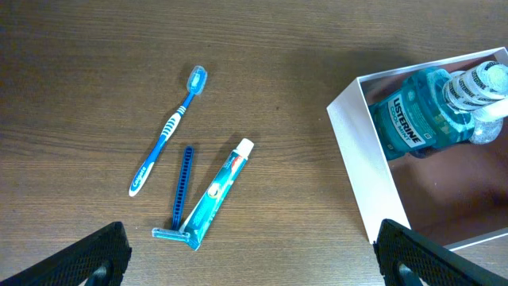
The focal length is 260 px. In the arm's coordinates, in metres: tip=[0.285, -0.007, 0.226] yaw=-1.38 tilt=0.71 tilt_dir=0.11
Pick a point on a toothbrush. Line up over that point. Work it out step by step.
Toothbrush: pixel (198, 76)
Spot straight below the gripper: (240, 216)
Gap right in the image ≈ -0.059 m
Gap up in the image ≈ 0.176 m
Image right, in the arm's axes = (cos(yaw), sin(yaw)) = (cos(-1.38), sin(-1.38)) = (0.190, -0.982)
Image up, in the arm's axes = (-sin(yaw), cos(yaw)) = (0.982, 0.190)
Move = gap right * image right + gap up * image up = -0.059 * (0.190, -0.982) + 0.176 * (0.982, 0.190) = (0.162, 0.091) m
Target = tip + move = (0.285, -0.007) + (0.162, 0.091) = (0.447, 0.084) m
Length of the move = sqrt(0.162^2 + 0.091^2) = 0.186 m
Lined up already (within 0.02 m)? 0.186 >= 0.02, so no
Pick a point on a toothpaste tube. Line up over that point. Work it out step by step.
Toothpaste tube: pixel (191, 233)
Spot straight below the gripper: (240, 216)
Gap right in the image ≈ -0.058 m
Gap up in the image ≈ -0.019 m
Image right, in the arm's axes = (cos(yaw), sin(yaw)) = (cos(-1.38), sin(-1.38)) = (0.190, -0.982)
Image up, in the arm's axes = (-sin(yaw), cos(yaw)) = (0.982, 0.190)
Move = gap right * image right + gap up * image up = -0.058 * (0.190, -0.982) + (-0.019) * (0.982, 0.190) = (-0.030, 0.053) m
Target = tip + move = (0.285, -0.007) + (-0.030, 0.053) = (0.255, 0.046) m
Length of the move = sqrt((-0.030)^2 + 0.053^2) = 0.061 m
Lined up already (within 0.02 m)? 0.061 >= 0.02, so no
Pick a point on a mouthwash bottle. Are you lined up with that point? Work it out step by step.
Mouthwash bottle: pixel (422, 118)
Spot straight below the gripper: (240, 216)
Gap right in the image ≈ 0.166 m
Gap up in the image ≈ 0.091 m
Image right, in the arm's axes = (cos(yaw), sin(yaw)) = (cos(-1.38), sin(-1.38)) = (0.190, -0.982)
Image up, in the arm's axes = (-sin(yaw), cos(yaw)) = (0.982, 0.190)
Move = gap right * image right + gap up * image up = 0.166 * (0.190, -0.982) + 0.091 * (0.982, 0.190) = (0.121, -0.146) m
Target = tip + move = (0.285, -0.007) + (0.121, -0.146) = (0.406, -0.153) m
Length of the move = sqrt(0.121^2 + (-0.146)^2) = 0.190 m
Lined up (within 0.02 m)? 0.190 >= 0.02, so no
